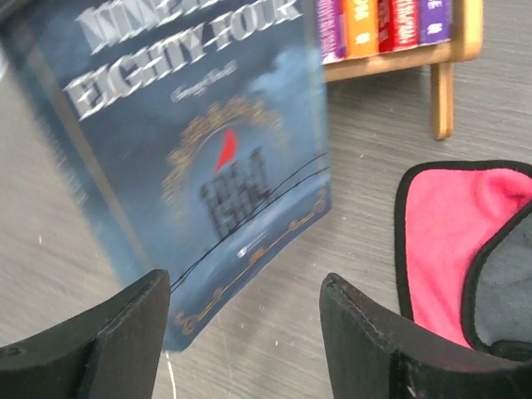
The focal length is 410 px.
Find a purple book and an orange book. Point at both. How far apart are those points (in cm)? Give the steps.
Purple book: at (433, 25), depth: about 29.7 cm
Orange book: at (356, 46), depth: about 30.7 cm
Offset in the image plane: about 5.6 cm
Depth offset = 30.7 - 29.7 = 1.0 cm
Distance = sqrt(offset in the image plane^2 + depth offset^2) = sqrt(5.6^2 + 1.0^2) = 5.7 cm
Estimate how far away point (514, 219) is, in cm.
31.8
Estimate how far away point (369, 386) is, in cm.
8.9
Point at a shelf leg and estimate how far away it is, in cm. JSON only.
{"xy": [442, 71], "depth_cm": 35.6}
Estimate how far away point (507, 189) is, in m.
0.34
